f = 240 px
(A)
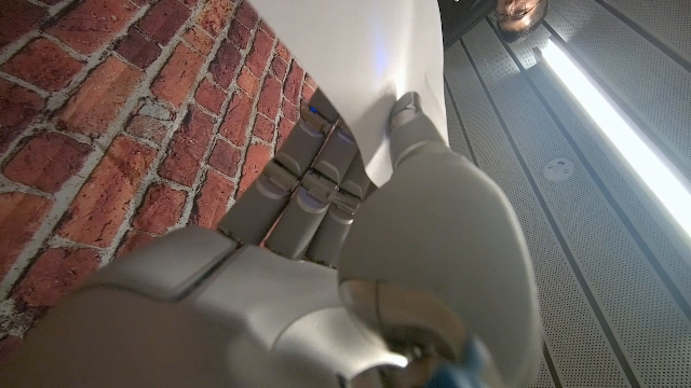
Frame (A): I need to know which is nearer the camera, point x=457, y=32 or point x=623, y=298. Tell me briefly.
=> Point x=623, y=298, by the look of it.
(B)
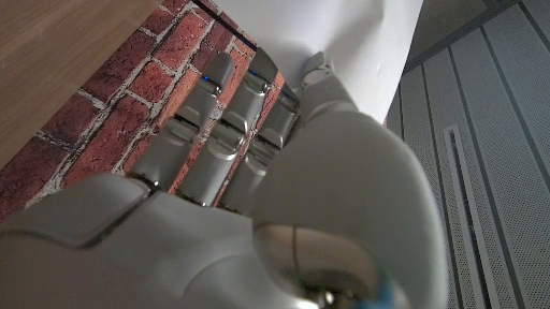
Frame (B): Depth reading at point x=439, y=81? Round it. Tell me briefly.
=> Depth: 180 cm.
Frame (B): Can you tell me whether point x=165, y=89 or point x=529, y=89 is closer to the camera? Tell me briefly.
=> I'd say point x=165, y=89.
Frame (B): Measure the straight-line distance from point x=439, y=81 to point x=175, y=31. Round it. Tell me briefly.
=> I get 191 cm.
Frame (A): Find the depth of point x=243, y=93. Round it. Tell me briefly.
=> I'd estimate 66 cm.
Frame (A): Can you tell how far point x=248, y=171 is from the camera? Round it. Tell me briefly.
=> Roughly 56 cm from the viewpoint.
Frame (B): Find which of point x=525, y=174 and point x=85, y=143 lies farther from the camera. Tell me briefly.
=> Point x=525, y=174 is the farther one.
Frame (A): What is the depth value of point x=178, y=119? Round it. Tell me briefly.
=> Somewhere near 49 cm.
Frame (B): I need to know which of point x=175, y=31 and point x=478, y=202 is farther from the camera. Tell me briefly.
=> Point x=478, y=202 is more distant.
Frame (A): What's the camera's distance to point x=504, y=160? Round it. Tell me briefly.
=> I'd say 129 cm.
